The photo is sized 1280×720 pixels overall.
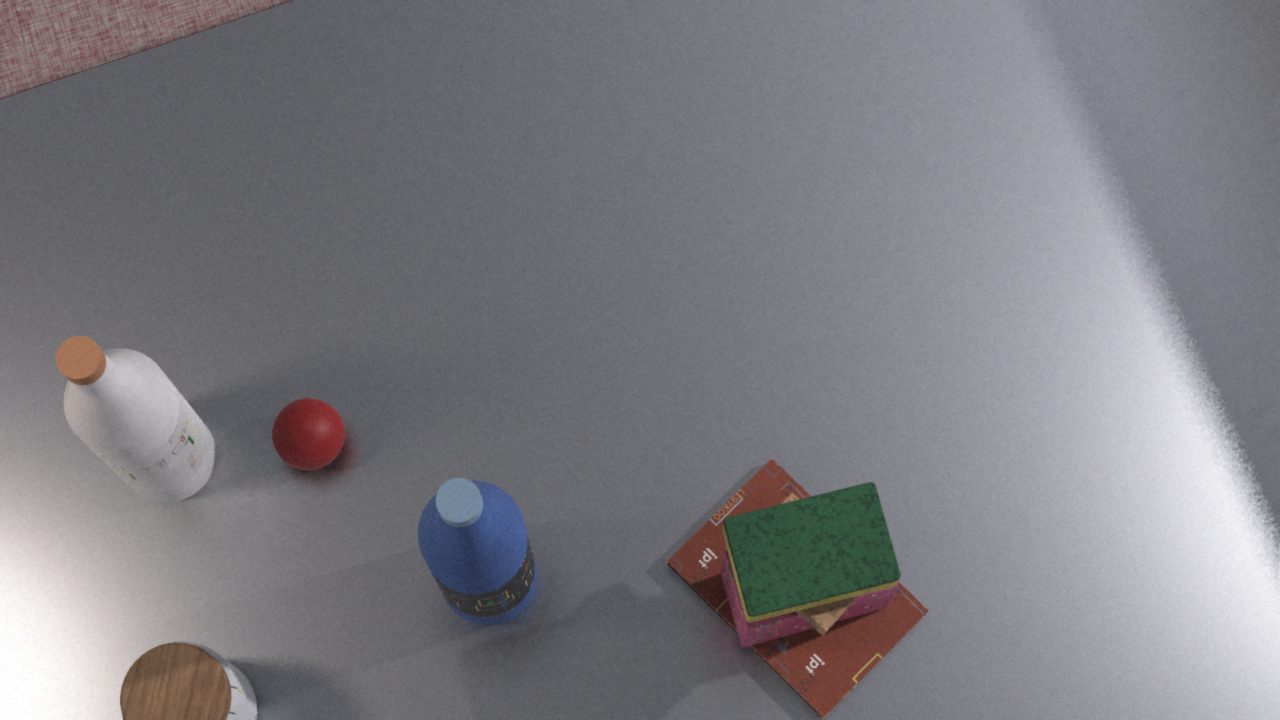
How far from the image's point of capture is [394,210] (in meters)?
1.886

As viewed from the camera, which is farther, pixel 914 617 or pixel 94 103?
pixel 94 103

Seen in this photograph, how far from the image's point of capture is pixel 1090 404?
184.2 cm

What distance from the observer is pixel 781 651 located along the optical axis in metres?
1.775

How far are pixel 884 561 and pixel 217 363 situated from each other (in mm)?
575

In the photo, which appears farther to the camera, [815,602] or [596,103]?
[596,103]

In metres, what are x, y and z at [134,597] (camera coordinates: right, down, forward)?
(-0.396, 0.186, 1.803)

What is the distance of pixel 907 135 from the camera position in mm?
1901

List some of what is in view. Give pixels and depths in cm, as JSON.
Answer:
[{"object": "bottle", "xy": [135, 420], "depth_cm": 162.7}]

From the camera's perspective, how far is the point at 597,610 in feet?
5.904

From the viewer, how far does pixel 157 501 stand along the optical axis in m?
1.821

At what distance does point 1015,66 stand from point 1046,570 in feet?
1.392

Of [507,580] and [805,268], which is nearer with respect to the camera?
[507,580]

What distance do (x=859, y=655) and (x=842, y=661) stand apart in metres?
0.014

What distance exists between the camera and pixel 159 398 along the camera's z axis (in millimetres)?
1642

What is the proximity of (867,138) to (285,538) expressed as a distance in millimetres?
575

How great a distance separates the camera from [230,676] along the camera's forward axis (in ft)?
5.551

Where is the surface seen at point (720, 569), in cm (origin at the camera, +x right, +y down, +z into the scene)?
(6.3, 16.3, 179.2)
